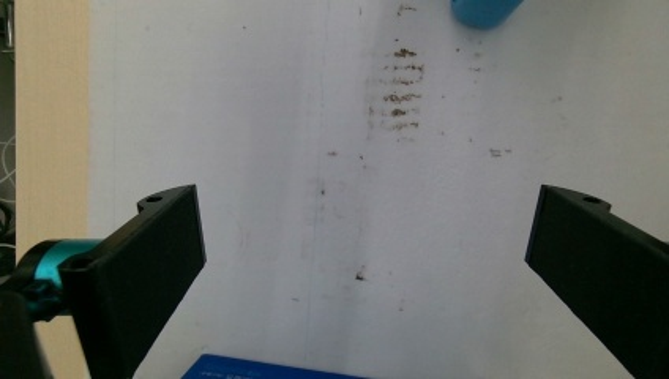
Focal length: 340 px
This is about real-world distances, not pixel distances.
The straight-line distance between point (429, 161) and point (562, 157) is 10 cm.
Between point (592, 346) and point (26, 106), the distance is 53 cm.
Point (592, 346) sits 26 cm from the camera.
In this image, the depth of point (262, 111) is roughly 28 cm.
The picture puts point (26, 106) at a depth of 32 cm.
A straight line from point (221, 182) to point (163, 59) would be 11 cm long.
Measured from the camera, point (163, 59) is 28 cm away.
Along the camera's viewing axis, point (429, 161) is 27 cm out.
